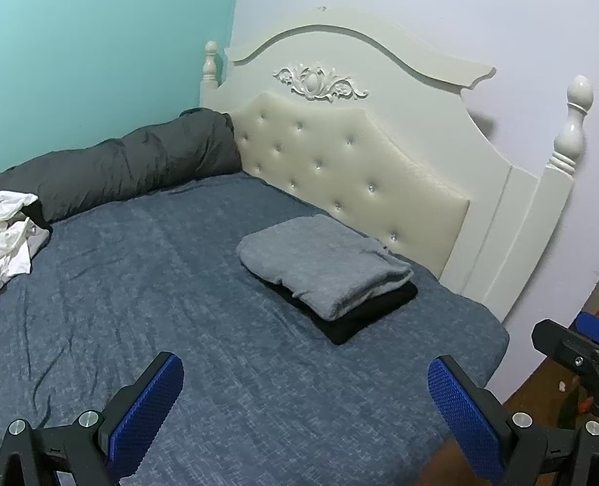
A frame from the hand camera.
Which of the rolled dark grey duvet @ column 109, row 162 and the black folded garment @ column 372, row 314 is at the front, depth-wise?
In this photo, of the rolled dark grey duvet @ column 109, row 162 and the black folded garment @ column 372, row 314, the one closer to the camera is the black folded garment.
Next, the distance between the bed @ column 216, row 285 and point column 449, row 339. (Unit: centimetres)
A straight line from the bed @ column 216, row 285 to point column 449, row 339 would be 47.8 cm long.
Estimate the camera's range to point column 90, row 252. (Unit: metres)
Looking through the camera, point column 90, row 252 is about 0.645 m away.
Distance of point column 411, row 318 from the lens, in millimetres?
From the lens, point column 411, row 318 is about 541 mm away.
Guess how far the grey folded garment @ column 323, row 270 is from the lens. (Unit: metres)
The camera is separated from the grey folded garment @ column 323, row 270 by 0.519 m.
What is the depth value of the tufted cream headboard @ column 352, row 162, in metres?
Measured from the camera, the tufted cream headboard @ column 352, row 162 is 0.763 m away.
